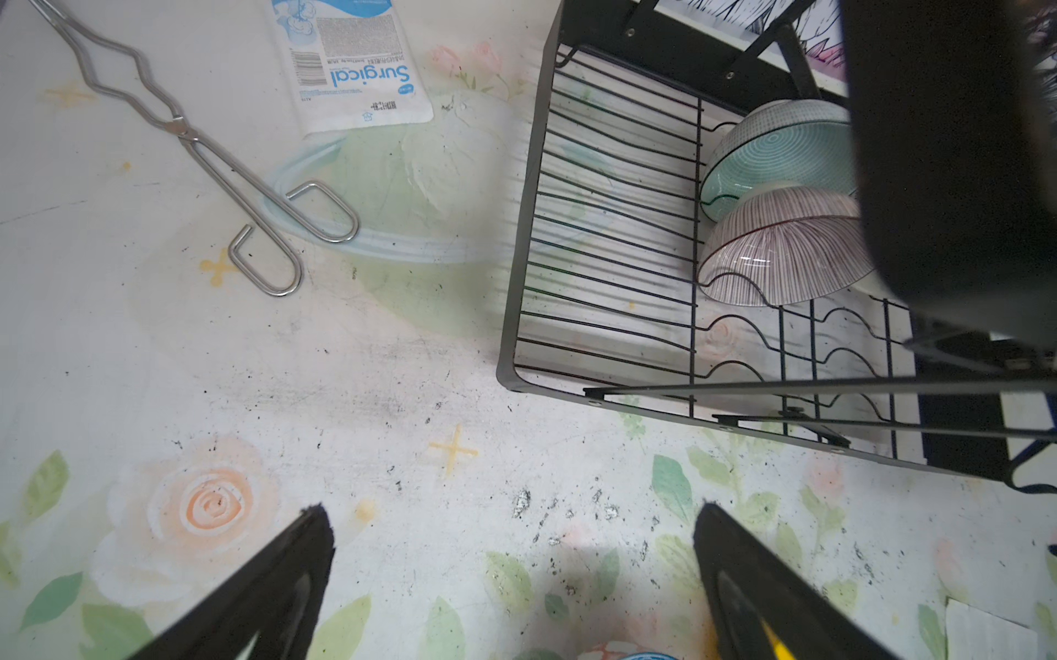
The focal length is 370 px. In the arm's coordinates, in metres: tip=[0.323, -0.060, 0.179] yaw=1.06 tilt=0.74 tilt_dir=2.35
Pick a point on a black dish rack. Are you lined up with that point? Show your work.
Black dish rack: pixel (834, 363)
Spot straight below the gripper: (451, 459)
Offset right in the picture ≈ 0.341 m
Offset up in the picture ≈ 0.069 m
Picture right, in the arm's axes = (cos(yaw), sin(yaw)) = (cos(1.06), sin(1.06)) = (0.489, 0.872)
Picture up, in the arm's axes = (-sin(yaw), cos(yaw)) = (-0.872, 0.489)
Move = offset right × picture right + offset up × picture up = 0.341 × (0.489, 0.872) + 0.069 × (-0.872, 0.489) = (0.107, 0.331) m
Target = tip + move = (0.323, -0.060) + (0.107, 0.331) = (0.430, 0.271) m
Distance to move = √(0.107² + 0.331²) = 0.348 m
Lined up (within 0.02 m)? 0.348 ≥ 0.02, so no
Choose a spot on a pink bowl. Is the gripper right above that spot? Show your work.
Pink bowl: pixel (787, 241)
Spot straight below the gripper: (451, 459)
Offset right in the picture ≈ 0.260 m
Offset up in the picture ≈ 0.155 m
Picture right, in the arm's axes = (cos(yaw), sin(yaw)) = (cos(1.06), sin(1.06)) = (0.489, 0.872)
Picture up, in the arm's axes = (-sin(yaw), cos(yaw)) = (-0.872, 0.489)
Move = offset right × picture right + offset up × picture up = 0.260 × (0.489, 0.872) + 0.155 × (-0.872, 0.489) = (-0.008, 0.303) m
Target = tip + move = (0.323, -0.060) + (-0.008, 0.303) = (0.315, 0.243) m
Distance to move = √((-0.008)² + 0.303²) = 0.303 m
Lined up (within 0.02 m)? 0.303 ≥ 0.02, so no
